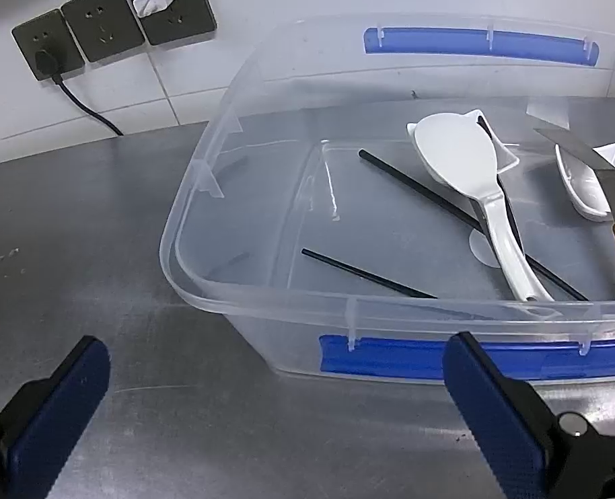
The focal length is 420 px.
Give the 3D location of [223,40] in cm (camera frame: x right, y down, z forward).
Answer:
(-8.8, -22.4, 40.0)

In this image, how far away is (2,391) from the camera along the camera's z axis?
288 millimetres

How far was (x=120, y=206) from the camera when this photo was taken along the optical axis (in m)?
0.408

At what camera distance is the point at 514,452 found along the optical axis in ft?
0.244

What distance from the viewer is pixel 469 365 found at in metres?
0.100

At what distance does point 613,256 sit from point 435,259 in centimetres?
16.5

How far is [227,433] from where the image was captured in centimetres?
25.4

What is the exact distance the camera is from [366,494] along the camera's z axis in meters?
0.219

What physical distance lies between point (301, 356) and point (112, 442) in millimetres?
160

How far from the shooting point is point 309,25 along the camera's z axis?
1.075 ft

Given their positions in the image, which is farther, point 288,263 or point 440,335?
point 288,263

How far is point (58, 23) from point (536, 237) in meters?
0.538

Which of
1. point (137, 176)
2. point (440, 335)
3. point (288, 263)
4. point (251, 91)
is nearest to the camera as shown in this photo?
point (440, 335)

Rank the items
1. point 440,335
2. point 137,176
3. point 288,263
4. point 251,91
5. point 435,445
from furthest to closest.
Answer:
point 137,176 > point 288,263 > point 251,91 > point 435,445 > point 440,335

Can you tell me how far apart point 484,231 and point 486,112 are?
19.1 cm

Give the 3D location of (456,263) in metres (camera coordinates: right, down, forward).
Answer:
(0.115, 0.012, 0.307)

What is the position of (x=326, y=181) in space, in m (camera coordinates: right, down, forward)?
(0.018, -0.062, 0.377)

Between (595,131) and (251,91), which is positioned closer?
(251,91)

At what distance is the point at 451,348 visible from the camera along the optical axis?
111mm

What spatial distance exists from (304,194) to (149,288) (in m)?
0.161

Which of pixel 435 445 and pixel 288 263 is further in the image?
pixel 288 263

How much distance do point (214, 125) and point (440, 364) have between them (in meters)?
0.179

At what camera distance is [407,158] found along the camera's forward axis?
38.2 cm
